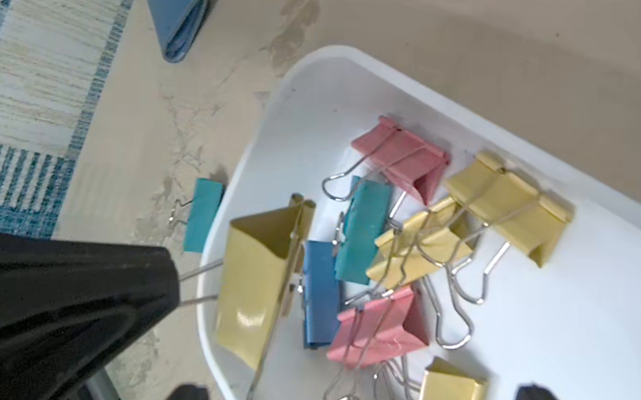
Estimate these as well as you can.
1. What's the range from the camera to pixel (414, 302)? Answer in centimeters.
Around 26.9 cm.
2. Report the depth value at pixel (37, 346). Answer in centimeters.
The camera is 13.8 cm from pixel (37, 346).
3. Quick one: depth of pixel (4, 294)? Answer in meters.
I'd say 0.120 m.
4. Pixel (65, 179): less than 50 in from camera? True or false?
true
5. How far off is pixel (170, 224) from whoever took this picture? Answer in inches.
It's roughly 18.6 in from the lens.
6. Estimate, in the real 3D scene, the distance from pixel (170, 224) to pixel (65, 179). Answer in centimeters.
Best guess: 32.2 cm.
